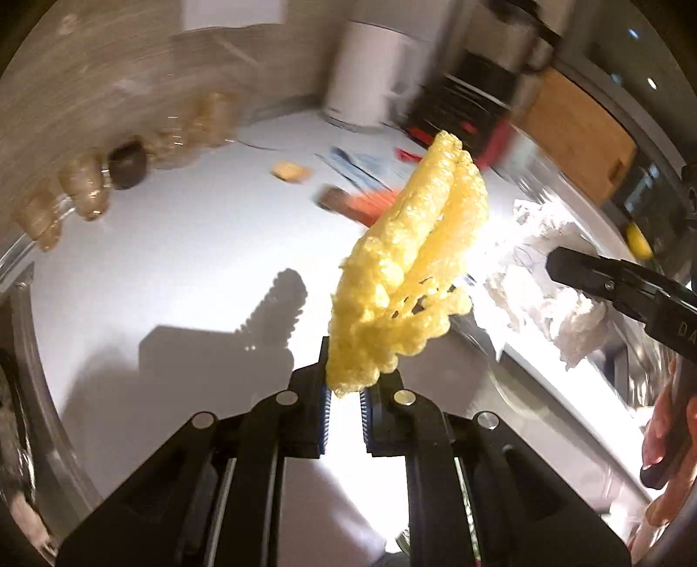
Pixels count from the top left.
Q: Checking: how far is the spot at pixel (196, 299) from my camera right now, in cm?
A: 22.9
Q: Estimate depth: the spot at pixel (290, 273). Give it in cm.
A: 26.9
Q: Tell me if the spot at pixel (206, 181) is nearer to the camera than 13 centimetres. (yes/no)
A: no
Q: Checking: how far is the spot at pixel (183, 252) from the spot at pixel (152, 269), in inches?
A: 1.6
